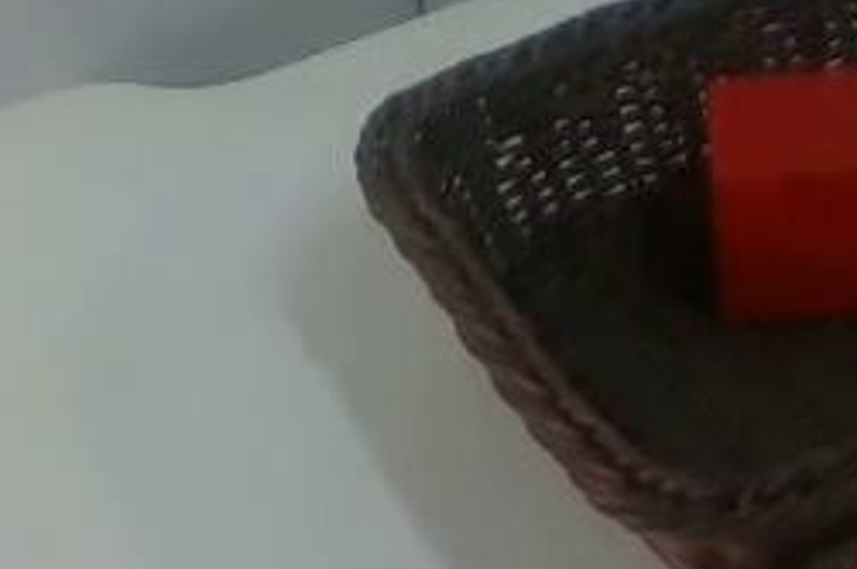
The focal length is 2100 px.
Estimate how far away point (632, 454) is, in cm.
49.5
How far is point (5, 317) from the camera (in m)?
0.656
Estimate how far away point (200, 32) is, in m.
0.741
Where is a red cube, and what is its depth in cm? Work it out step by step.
Position in the image: (803, 155)
Edge pixels: (799, 74), (813, 313)
Apparent size = √((813 - 799)² + (313 - 74)²) = 239 px
Real size ≈ 6.7 cm
Distance from the camera = focal length × real size / apparent size = 2100 × 6.7 / 239 = 58.9 cm
